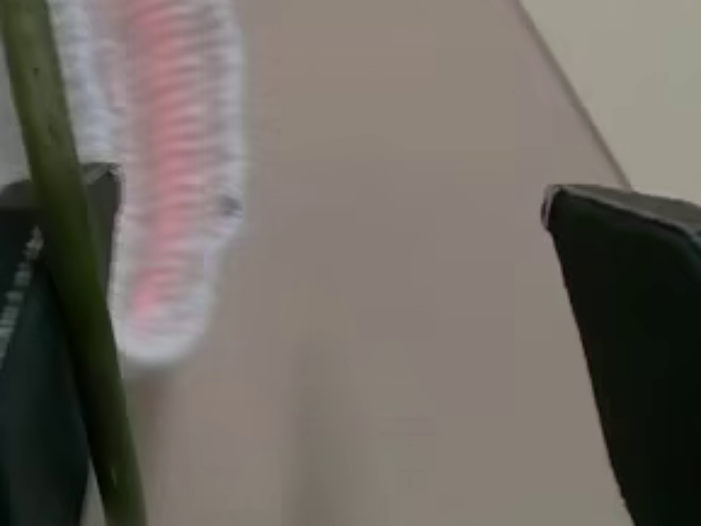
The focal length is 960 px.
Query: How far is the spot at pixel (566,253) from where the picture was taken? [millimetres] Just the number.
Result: 101
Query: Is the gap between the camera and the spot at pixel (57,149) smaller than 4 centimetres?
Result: No
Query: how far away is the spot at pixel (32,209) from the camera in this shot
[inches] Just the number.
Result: 2.9
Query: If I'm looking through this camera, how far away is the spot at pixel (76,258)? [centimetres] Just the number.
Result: 7.4
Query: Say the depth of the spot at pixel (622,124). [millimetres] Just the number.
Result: 304
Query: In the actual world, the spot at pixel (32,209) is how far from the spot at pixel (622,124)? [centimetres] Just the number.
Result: 25.7
